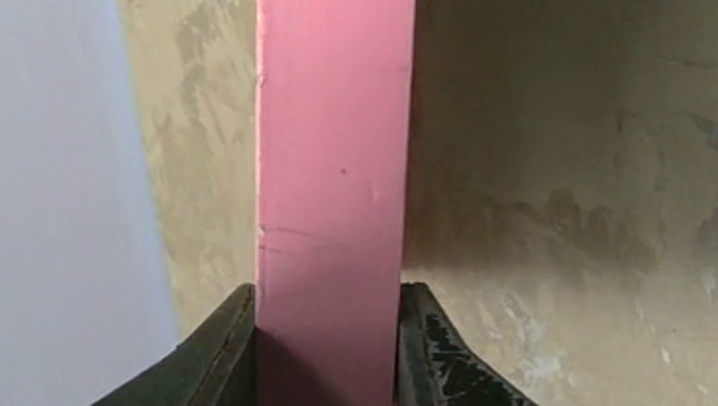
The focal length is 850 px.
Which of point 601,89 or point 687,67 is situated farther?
point 601,89

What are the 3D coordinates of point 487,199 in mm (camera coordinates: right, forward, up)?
(63, 415, 2)

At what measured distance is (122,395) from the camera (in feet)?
0.316

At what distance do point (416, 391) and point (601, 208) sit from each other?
29.1 centimetres

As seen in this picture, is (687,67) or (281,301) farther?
(687,67)

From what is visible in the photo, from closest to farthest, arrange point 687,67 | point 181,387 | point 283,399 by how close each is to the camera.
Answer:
point 181,387
point 283,399
point 687,67

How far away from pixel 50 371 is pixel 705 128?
49.8cm

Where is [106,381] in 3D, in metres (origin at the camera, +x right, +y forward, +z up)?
(-0.194, 0.661, -0.137)

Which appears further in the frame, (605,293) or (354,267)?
(605,293)

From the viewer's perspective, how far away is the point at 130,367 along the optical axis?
0.672m

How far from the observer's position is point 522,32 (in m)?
0.379

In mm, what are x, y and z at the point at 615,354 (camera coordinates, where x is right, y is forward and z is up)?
(115, 380, -68)

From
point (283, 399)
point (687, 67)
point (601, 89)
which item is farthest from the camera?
point (601, 89)

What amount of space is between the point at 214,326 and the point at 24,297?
544 millimetres

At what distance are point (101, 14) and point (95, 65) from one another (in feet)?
0.134

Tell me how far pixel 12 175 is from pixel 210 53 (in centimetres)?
17.8

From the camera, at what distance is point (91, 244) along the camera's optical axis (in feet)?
2.139

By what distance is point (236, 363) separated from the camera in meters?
0.109

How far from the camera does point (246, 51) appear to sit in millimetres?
532

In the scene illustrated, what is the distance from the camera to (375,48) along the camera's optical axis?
105 millimetres

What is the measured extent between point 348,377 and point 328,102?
1.55 inches

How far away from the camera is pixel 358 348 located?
0.390 ft

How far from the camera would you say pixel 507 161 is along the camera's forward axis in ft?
1.319
